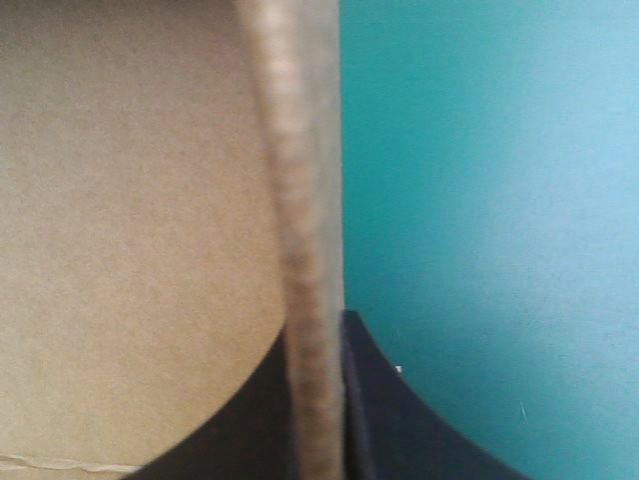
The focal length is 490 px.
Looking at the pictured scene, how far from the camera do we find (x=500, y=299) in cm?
35.1

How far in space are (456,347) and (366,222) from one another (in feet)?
0.406

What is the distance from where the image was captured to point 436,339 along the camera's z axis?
0.362 meters

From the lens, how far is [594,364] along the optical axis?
31.4cm

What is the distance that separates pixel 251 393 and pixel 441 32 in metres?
0.427

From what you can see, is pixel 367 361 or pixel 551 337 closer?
pixel 367 361

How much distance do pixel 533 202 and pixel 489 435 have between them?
164 millimetres

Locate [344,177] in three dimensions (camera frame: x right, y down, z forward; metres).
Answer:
(0.024, -0.035, 0.440)

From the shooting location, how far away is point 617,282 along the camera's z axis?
12.70 inches

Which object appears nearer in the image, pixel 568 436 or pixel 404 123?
pixel 568 436

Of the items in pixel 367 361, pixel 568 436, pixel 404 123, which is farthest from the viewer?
pixel 404 123

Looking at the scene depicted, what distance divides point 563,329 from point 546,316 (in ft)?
0.042

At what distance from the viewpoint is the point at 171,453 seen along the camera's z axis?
0.063m

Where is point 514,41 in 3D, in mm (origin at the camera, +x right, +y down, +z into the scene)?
(161, -144, 409)

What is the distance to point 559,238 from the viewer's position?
347 millimetres

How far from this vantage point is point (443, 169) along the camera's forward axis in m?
0.402

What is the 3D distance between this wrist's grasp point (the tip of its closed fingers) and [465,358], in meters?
0.258

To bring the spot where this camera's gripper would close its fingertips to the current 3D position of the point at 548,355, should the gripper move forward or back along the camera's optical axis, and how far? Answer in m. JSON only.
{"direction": "forward", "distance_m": 0.205}

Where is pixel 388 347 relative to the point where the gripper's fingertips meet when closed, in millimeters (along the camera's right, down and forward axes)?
(52, 67, 254)

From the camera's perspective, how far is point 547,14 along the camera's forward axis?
0.403 m

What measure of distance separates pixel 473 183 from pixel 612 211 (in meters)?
0.095

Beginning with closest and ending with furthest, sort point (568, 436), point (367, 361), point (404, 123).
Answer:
point (367, 361) → point (568, 436) → point (404, 123)

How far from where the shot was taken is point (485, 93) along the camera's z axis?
40.7 centimetres

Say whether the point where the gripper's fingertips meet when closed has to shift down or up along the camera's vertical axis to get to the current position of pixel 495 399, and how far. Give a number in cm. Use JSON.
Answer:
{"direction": "down", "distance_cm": 9.0}

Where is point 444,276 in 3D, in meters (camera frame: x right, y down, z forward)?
(0.096, 0.045, 0.374)

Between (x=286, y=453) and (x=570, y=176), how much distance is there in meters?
0.351
